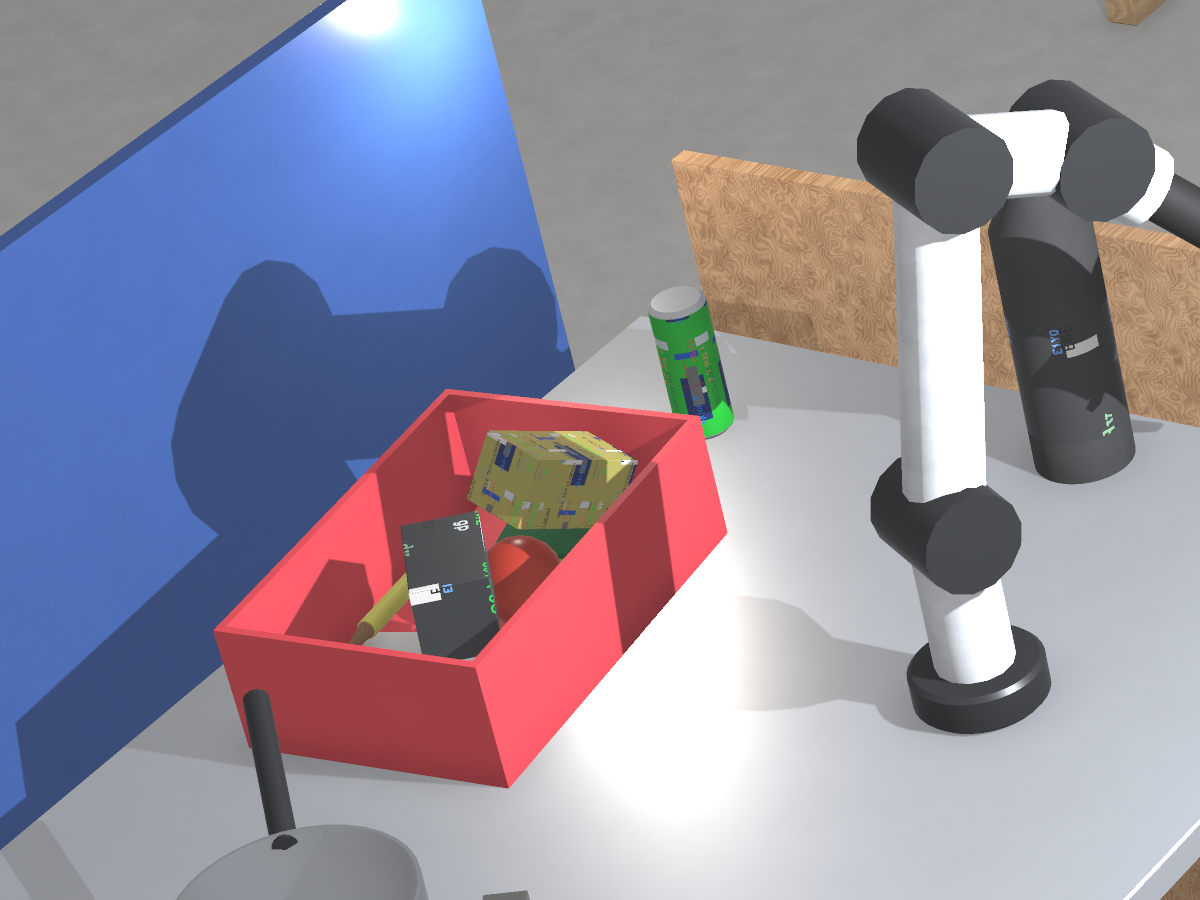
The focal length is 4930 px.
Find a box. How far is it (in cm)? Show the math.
Location: (549, 478)
Endpoints: (472, 480), (631, 480)
Apparent span = 631 − 472 = 159 px
Actual span ≈ 14.2 cm
Distance = focal length × actual span / apparent span = 4930 × 14.2 / 159 = 440.3 cm
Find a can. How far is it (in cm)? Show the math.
Location: (690, 358)
Endpoints: (673, 288), (708, 438)
Apparent span = √((708 − 673)² + (438 − 288)²) = 154 px
Actual span ≈ 14.0 cm
Distance = focal length × actual span / apparent span = 4930 × 14.0 / 154 = 448.2 cm
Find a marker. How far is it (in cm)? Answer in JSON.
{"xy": [382, 612], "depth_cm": 413.4}
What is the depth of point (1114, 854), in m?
3.75
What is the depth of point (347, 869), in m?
3.82
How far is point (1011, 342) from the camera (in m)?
4.17
